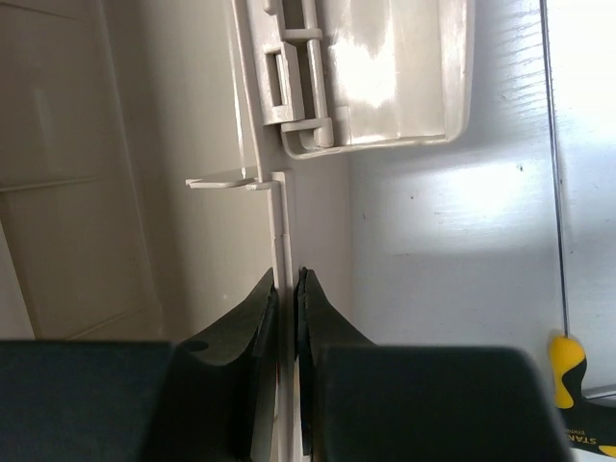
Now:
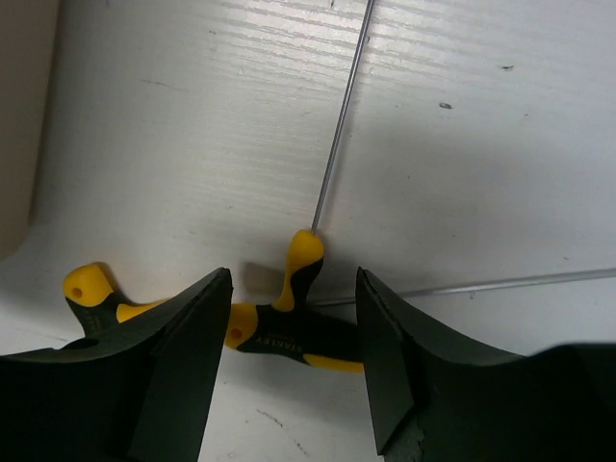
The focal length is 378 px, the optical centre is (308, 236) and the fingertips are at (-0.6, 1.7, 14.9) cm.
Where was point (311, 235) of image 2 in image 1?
[568, 340]
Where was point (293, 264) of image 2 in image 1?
[559, 367]
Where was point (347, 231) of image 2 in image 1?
[598, 329]
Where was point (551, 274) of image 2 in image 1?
out of view
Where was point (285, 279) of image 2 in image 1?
[555, 380]
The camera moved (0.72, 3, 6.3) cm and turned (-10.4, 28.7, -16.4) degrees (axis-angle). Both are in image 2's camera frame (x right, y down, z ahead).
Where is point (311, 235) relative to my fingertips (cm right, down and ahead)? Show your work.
Match in image 1: (568, 340)
Lens distortion: small
With the camera's turn undone = (568, 340) rotated by (10.4, -28.7, 16.4) degrees = (322, 290)
Shift in y = 290 - 235 = 55 px
Pixels from centre = 290 - 236 = 54 px
Depth = (focal length * move down - pixels from centre * move ahead) / shift = (378 * 3 - 54 * 6.3) / 55 = (1134 - 340.2) / 55 = 793.8 / 55 = 14.4 cm
Right of the camera = (x - centre x) * depth / focal length = (311 - 308) * 14.4 / 378 = 0.1 cm
Down from the camera = (y - centre y) * depth / focal length = (235 - 236) * 14.4 / 378 = 0.0 cm
Offset = (right, down, depth) - fingertips = (0.1, 0.0, 14.4) - (-0.6, 1.7, 14.9) = (0.7, -1.7, -0.5) cm
If I closed now, would that point be between the fingertips? maybe
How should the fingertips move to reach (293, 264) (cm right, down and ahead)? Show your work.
Match in image 1: (559, 367)
Lens distortion: small
With the camera's turn undone = (559, 367) rotated by (10.4, -28.7, 16.4) degrees = (309, 309)
Shift in y = 309 - 264 = 45 px
Pixels from centre = 309 - 236 = 73 px
Depth = (focal length * move down - pixels from centre * move ahead) / shift = (378 * 3 - 73 * 6.3) / 45 = (1134 - 459.9) / 45 = 674.1 / 45 = 15.0 cm
Right of the camera = (x - centre x) * depth / focal length = (293 - 308) * 15.0 / 378 = -0.6 cm
Down from the camera = (y - centre y) * depth / focal length = (264 - 236) * 15.0 / 378 = 1.1 cm
Offset = (right, down, depth) - fingertips = (-0.6, 1.1, 15.0) - (-0.6, 1.7, 14.9) = (0.0, -0.6, 0.1) cm
If I closed now, would that point be between the fingertips? yes
